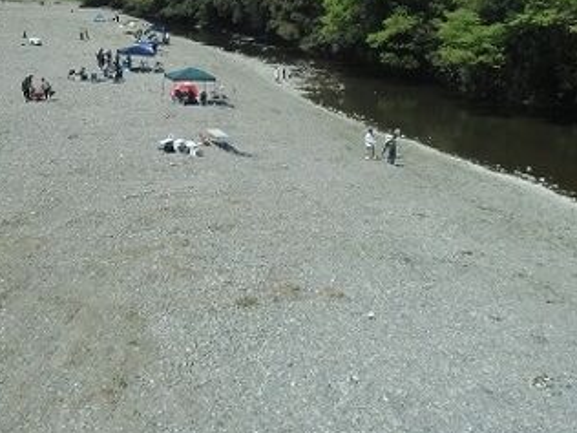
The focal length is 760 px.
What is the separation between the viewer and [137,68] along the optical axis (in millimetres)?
56220

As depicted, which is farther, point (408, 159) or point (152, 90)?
point (152, 90)

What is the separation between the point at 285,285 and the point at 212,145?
15.0 metres

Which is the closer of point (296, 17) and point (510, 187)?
point (510, 187)

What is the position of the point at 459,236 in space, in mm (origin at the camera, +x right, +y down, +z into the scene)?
(5161, 567, 23588)

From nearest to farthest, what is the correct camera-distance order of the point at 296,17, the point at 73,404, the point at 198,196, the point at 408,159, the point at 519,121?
the point at 73,404, the point at 198,196, the point at 408,159, the point at 519,121, the point at 296,17

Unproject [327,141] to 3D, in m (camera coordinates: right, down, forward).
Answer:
(1.85, -3.61, 36.22)

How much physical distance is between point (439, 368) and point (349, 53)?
57415mm

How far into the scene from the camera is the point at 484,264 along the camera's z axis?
21.4 metres

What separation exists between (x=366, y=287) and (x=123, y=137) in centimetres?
1761

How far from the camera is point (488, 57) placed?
43278 mm

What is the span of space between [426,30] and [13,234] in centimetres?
3733

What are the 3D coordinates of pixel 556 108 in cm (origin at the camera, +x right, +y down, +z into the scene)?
(1604, -656, 4640)

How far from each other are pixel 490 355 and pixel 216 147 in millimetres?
18924

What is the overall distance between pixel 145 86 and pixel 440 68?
2101 cm

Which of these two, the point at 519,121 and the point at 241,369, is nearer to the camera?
the point at 241,369

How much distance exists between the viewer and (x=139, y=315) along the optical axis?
1689cm

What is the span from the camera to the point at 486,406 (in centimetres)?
1442

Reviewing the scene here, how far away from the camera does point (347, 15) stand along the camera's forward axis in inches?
2158

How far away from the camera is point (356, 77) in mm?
60959

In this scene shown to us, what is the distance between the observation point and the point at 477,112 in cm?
4685

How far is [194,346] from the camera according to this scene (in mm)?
15761

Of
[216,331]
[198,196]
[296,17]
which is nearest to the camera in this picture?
[216,331]
